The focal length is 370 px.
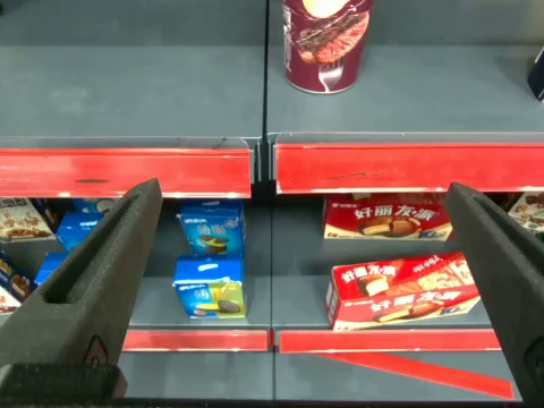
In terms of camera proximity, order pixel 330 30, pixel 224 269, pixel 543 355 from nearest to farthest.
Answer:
pixel 543 355, pixel 330 30, pixel 224 269

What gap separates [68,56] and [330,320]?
0.523 metres

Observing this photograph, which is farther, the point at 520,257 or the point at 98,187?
the point at 98,187

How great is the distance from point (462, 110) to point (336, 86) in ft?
0.361

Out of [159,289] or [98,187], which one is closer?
[98,187]

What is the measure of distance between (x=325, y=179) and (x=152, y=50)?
23.0 cm

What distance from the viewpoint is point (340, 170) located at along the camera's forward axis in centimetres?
30.0

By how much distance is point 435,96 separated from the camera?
1.062 feet

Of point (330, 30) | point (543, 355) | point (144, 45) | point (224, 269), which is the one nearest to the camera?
point (543, 355)

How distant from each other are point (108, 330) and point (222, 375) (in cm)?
78.5

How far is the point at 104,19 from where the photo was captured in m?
0.421

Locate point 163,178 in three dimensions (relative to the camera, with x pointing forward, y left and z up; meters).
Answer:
(0.305, 0.089, 0.021)

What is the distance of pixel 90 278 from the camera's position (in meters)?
0.085

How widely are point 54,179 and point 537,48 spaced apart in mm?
476

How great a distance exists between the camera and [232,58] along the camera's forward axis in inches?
14.51

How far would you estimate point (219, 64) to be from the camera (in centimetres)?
36.3

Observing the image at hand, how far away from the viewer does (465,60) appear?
35.8cm

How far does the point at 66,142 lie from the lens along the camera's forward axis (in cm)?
30.1

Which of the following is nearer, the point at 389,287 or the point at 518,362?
the point at 518,362

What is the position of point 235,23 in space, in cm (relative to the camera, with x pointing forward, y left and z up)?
(41.2, 4.1, 20.1)

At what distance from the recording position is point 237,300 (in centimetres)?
58.9

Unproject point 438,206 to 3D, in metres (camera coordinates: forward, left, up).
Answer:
(0.659, -0.297, -0.005)

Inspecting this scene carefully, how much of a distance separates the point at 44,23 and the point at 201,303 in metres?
0.426
